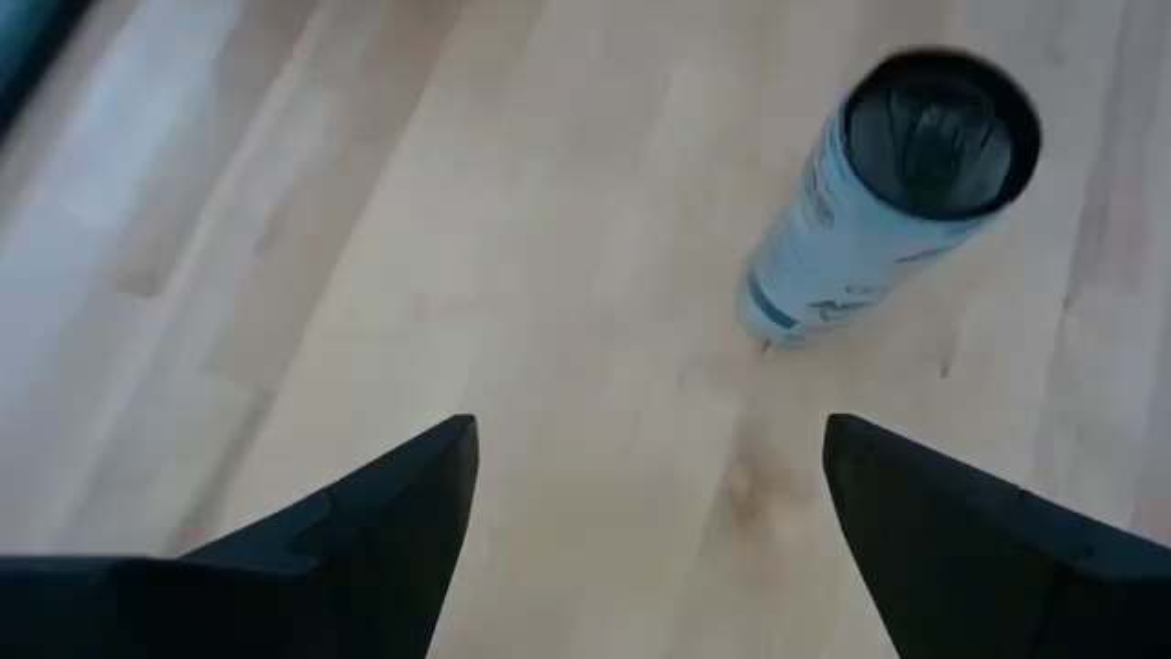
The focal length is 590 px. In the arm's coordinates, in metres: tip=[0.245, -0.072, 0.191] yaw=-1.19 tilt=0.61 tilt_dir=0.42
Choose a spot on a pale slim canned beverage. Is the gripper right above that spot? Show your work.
Pale slim canned beverage: at (924, 154)
Spot straight below the gripper: (624, 474)
Gap right in the image ~ 0.085 m
Gap up in the image ~ 0.084 m
Image right, in the arm's axes = (cos(yaw), sin(yaw)) = (cos(-1.19), sin(-1.19)) = (0.372, -0.928)
Image up, in the arm's axes = (-sin(yaw), cos(yaw)) = (0.928, 0.372)
Move = gap right * image right + gap up * image up = 0.085 * (0.372, -0.928) + 0.084 * (0.928, 0.372) = (0.110, -0.048) m
New position = tip + move = (0.245, -0.072) + (0.110, -0.048) = (0.355, -0.120) m
Length of the move = sqrt(0.110**2 + (-0.048)**2) = 0.120 m
Lined up (within 0.02 m)? 0.120 >= 0.02, so no
